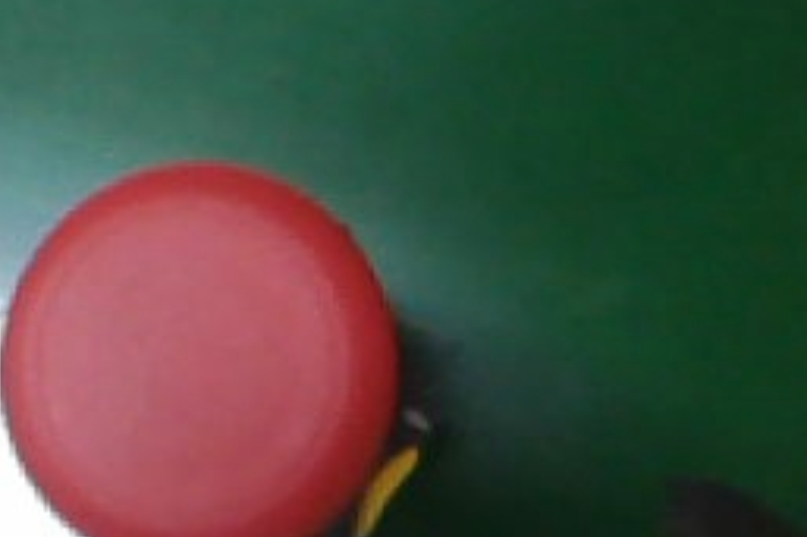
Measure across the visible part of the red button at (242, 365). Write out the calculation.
Actual size ≈ 3.3 cm
Opposite edges: (1, 365), (397, 365)
Apparent size = 397 - 1 = 396 px
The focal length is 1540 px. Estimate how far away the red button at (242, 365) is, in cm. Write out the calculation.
Distance = focal length · actual size / apparent size = 1540 · 3.3 / 396 = 12.8 cm
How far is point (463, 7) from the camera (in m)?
0.223
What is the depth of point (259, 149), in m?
0.224
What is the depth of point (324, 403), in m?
0.125
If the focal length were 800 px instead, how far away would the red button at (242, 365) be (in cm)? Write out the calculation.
Distance = focal length · actual size / apparent size = 800 · 3.3 / 396 = 6.7 cm
